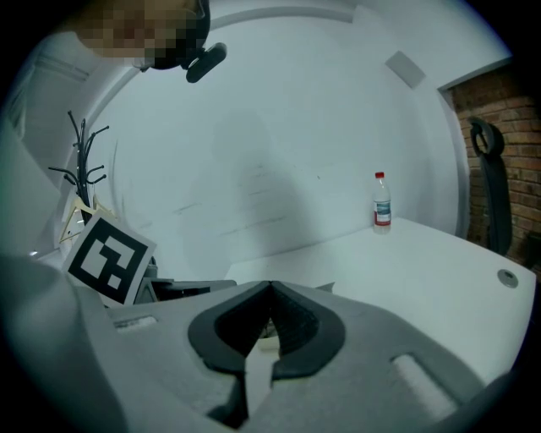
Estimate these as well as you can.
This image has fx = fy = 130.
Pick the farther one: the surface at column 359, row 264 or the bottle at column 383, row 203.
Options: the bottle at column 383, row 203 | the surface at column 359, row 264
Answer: the bottle at column 383, row 203
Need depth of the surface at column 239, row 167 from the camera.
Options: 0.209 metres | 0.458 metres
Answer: 0.458 metres
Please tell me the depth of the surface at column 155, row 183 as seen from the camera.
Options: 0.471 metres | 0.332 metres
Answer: 0.471 metres
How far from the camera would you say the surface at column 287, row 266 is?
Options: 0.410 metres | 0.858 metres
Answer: 0.410 metres
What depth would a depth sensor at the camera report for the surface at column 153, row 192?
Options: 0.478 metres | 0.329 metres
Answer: 0.478 metres
